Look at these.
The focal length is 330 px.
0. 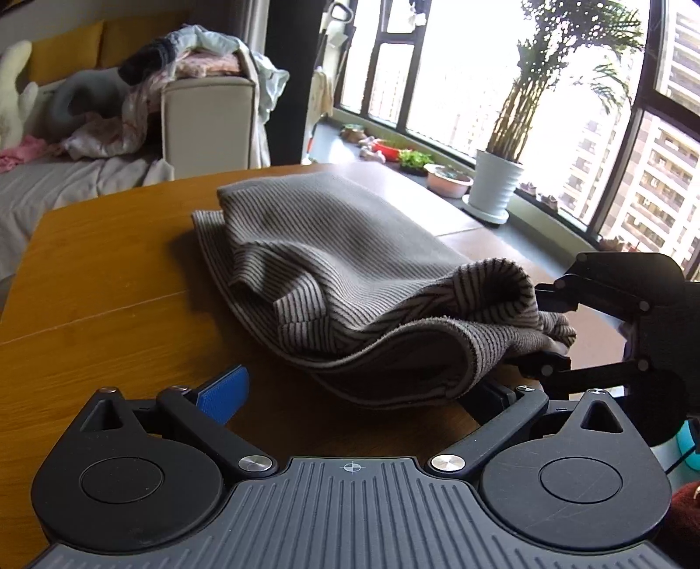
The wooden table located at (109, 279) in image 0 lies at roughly 24 cm from the camera.
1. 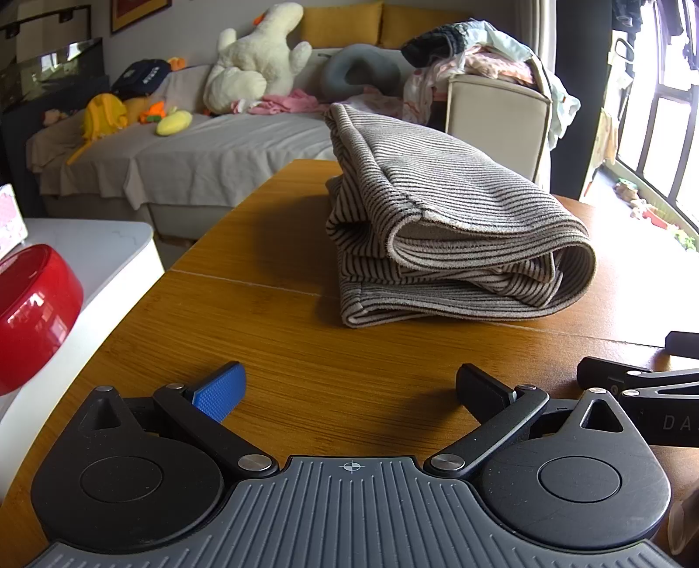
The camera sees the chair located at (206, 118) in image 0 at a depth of 67 cm.
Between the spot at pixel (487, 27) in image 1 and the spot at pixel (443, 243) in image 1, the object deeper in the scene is the spot at pixel (487, 27) in image 1.
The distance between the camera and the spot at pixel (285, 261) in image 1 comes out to 23 cm.
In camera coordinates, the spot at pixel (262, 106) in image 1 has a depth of 110 cm.
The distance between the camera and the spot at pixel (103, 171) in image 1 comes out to 103 cm.
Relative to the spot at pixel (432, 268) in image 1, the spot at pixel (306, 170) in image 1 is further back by 23 cm.
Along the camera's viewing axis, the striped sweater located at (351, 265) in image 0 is 25 cm out.
